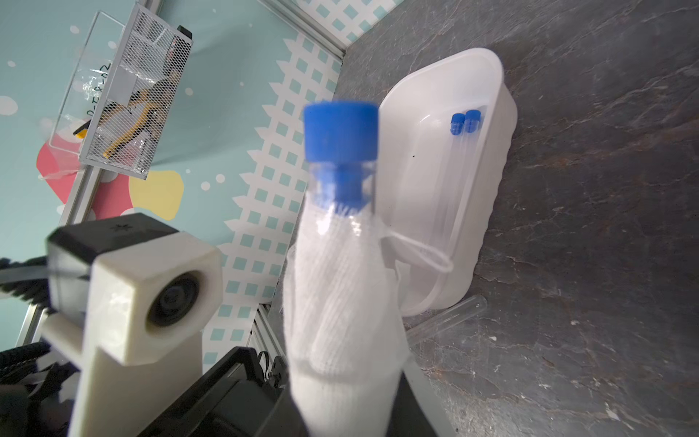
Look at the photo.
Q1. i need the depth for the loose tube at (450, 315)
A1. 24.8 cm

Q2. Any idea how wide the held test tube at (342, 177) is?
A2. 1.6 cm

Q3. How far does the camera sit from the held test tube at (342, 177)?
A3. 5.4 cm

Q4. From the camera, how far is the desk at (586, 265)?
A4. 17.8 cm

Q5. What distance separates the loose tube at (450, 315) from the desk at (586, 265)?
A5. 11.7 cm

